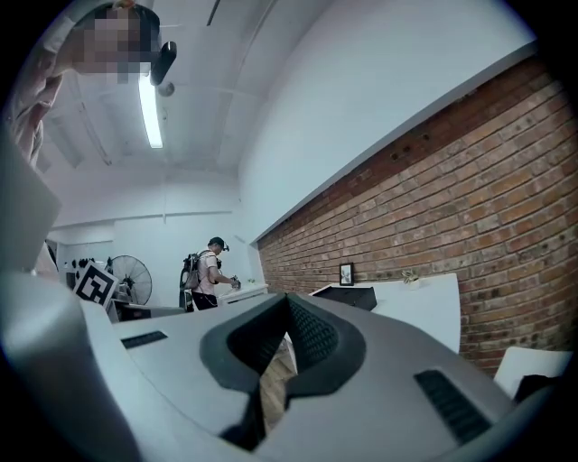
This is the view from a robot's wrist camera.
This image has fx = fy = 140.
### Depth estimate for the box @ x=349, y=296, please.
0.47 m

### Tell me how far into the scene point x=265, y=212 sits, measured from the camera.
1.61 m

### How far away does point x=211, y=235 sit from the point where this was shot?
2.23 m

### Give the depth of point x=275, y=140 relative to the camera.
1.29 m

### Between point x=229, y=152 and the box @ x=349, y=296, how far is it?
2.86 m

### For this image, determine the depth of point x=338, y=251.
0.94 m

